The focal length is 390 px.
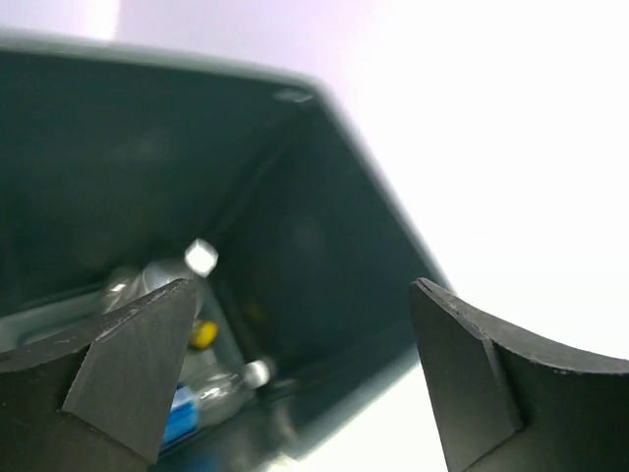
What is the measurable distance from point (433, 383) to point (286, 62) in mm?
423

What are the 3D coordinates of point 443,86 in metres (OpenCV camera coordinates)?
(0.144, -0.177, 0.435)

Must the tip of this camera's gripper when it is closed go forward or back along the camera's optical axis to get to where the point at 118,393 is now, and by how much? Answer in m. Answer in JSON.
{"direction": "back", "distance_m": 0.056}

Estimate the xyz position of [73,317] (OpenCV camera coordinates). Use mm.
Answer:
(-279, 86, 435)

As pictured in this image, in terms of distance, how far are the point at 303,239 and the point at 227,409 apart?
0.230 m

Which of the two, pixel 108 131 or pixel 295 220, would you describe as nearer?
pixel 108 131

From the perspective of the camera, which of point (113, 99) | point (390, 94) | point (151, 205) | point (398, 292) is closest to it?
point (113, 99)

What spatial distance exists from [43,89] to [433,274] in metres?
0.310

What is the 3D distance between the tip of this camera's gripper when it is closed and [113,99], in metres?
0.224

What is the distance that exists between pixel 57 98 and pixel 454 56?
1.221 feet

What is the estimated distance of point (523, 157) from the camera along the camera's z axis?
471 mm

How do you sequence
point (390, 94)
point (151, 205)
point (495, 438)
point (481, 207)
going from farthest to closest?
point (481, 207)
point (390, 94)
point (151, 205)
point (495, 438)

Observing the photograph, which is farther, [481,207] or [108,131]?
[481,207]

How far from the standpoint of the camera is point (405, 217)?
1.107 feet

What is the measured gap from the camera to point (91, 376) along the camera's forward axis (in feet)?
0.272

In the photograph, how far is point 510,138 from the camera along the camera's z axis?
1.511ft

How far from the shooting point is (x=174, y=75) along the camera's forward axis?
0.286 metres

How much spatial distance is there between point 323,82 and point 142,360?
422 millimetres

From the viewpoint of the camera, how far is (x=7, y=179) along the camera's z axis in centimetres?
27.9

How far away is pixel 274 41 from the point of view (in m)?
0.436

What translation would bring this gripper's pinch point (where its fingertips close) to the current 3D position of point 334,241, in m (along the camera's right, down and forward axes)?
(0.023, -0.016, 0.235)

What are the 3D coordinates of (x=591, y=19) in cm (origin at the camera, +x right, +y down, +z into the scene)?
(26.2, -21.3, 36.5)

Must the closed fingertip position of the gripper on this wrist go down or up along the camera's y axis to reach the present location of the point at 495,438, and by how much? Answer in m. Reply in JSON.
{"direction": "down", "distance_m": 0.024}

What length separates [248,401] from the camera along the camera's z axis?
0.478m

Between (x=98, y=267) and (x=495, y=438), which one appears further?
(x=98, y=267)

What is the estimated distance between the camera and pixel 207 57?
46.2 cm

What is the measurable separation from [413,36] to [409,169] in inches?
6.76
